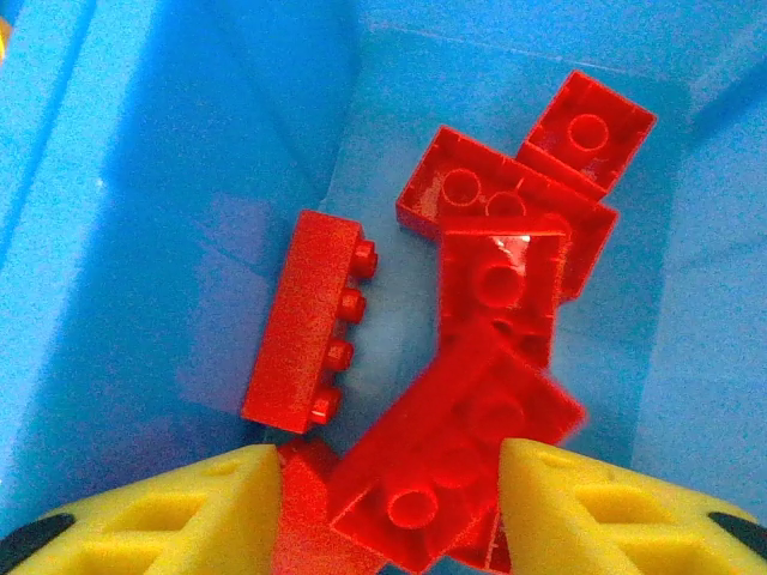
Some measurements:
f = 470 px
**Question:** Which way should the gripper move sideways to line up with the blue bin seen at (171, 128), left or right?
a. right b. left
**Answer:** b.

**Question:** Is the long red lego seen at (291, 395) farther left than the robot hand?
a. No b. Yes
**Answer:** b.

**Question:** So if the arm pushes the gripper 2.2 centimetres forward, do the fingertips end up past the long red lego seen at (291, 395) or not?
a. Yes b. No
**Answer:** b.

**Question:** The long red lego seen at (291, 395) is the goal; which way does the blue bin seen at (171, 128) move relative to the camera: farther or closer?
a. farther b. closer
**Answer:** a.

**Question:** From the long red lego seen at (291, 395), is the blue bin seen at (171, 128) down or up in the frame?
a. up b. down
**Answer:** a.

